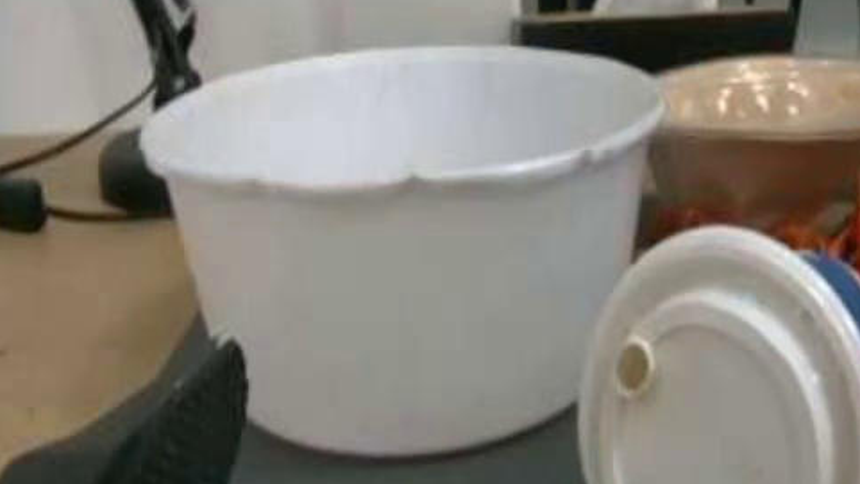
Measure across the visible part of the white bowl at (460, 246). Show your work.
Real size ≈ 17.1 cm
Edges: (192, 269), (632, 232)
Size in pixels = √((632 - 192)² + (269 - 232)²) = 442 px
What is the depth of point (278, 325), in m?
0.316
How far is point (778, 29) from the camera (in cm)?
71.0
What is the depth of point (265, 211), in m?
0.298
